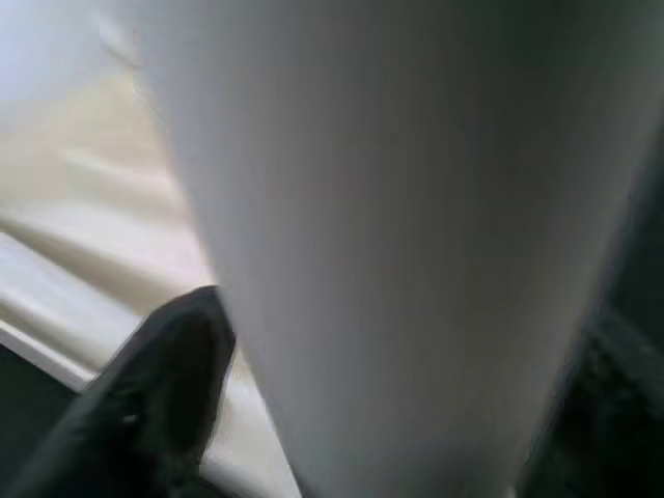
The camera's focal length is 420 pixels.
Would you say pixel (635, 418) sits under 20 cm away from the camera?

Yes.

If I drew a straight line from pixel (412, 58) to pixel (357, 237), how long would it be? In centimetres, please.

3.4 cm.

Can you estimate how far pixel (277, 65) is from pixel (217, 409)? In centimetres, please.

6.8 cm.

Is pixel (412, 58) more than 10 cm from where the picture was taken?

No.

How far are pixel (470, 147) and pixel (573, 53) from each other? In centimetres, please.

3.6 cm.

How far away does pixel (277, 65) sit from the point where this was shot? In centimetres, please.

8.2 cm.

